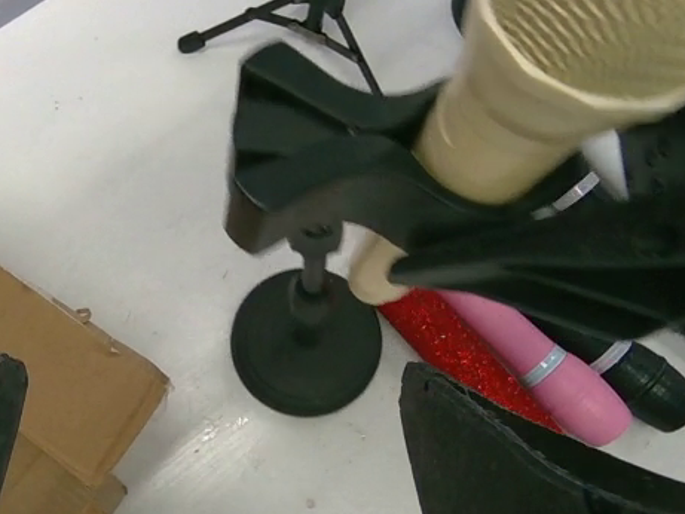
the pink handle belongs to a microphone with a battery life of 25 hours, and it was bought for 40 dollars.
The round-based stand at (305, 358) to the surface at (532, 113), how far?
My estimate is 34.1cm.
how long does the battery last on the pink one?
25 hours
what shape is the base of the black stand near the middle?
round, like a disc
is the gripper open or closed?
it looks closed around a cream-coloured object.
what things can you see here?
there's a cream object held in a black gripper, a black stand, a black tripod, cardboard, and some red glittery, pink and black handles on a white table.
